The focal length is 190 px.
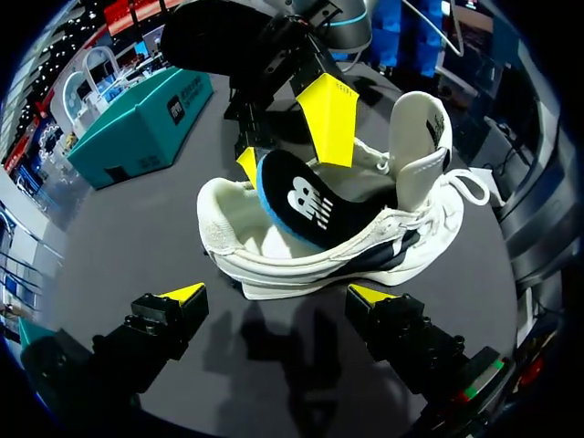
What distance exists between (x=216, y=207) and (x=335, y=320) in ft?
0.512

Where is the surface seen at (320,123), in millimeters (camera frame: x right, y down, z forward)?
(15, -40, 75)

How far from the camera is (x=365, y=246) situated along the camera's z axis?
110 mm

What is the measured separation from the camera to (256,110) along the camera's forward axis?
4.87 inches

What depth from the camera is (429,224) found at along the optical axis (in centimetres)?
14.2

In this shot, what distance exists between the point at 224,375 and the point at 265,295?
0.107 metres

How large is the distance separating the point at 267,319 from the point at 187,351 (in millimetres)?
106

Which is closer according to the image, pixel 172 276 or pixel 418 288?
pixel 418 288

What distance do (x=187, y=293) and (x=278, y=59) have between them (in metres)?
0.152

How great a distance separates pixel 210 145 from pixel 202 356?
34.3 centimetres

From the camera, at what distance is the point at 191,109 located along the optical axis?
0.371 metres

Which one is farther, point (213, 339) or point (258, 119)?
point (213, 339)

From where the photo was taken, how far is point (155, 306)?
0.062 metres

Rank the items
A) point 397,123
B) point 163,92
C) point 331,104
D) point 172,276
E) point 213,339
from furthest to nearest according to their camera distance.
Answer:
point 163,92
point 172,276
point 213,339
point 397,123
point 331,104

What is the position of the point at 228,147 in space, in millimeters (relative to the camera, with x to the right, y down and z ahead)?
(-101, -126, 321)

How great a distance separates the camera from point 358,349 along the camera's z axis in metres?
0.151

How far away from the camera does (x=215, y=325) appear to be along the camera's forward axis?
6.93 inches

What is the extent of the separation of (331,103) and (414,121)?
0.060 m

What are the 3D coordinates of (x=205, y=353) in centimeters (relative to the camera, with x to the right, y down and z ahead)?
(-8.6, 14.8, 15.8)

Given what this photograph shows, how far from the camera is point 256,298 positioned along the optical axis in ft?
0.603

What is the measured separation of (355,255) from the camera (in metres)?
0.114

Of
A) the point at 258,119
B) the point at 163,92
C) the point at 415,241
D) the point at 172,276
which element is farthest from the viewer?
the point at 163,92
